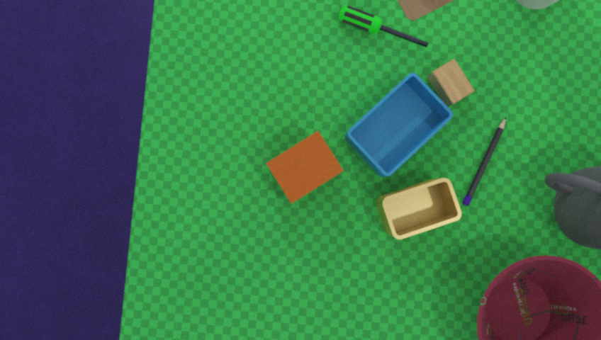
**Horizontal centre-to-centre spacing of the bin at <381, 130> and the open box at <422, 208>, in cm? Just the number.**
8.7

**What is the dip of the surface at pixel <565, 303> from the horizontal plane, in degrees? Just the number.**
64

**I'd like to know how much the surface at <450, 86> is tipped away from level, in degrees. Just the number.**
0

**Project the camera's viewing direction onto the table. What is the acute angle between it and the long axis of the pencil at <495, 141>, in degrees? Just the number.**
26

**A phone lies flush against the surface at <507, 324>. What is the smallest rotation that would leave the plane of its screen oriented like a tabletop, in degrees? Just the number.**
0

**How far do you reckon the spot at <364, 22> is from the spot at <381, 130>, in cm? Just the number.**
11.6

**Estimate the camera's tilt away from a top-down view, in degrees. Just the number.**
3

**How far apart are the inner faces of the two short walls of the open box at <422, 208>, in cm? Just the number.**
6.4

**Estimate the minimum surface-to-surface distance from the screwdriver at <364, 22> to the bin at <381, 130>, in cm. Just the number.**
3.7

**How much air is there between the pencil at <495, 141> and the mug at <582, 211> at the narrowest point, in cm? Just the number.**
5.5

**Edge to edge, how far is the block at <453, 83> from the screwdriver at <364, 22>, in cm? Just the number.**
2.7

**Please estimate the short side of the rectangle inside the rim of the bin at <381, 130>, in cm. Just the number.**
5.6

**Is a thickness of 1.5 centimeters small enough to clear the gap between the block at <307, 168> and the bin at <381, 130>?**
Yes

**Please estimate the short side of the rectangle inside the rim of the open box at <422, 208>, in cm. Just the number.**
3.7

